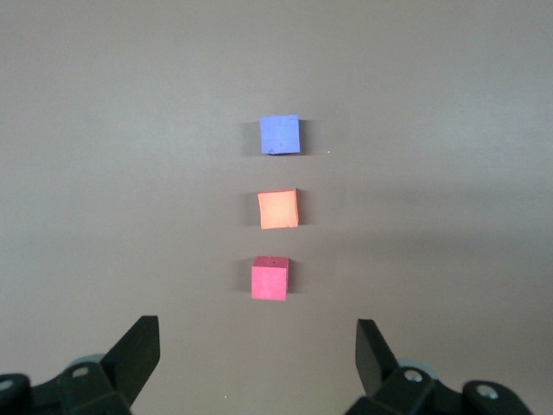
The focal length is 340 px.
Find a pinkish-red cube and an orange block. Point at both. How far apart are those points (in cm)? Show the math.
Pinkish-red cube: pixel (270, 277), depth ≈ 57.4 cm
Orange block: pixel (278, 208), depth ≈ 54.7 cm
Offset across the image ≈ 11.8 cm
Depth offset = 57.4 - 54.7 = 2.7 cm
Total distance = sqrt(offset across the image^2 + depth offset^2) = sqrt(11.8^2 + 2.7^2) = 12.1 cm
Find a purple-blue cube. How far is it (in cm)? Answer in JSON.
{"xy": [281, 135], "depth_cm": 53.5}
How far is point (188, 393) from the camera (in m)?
0.691
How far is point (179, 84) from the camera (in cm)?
59.1
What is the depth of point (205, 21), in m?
0.570
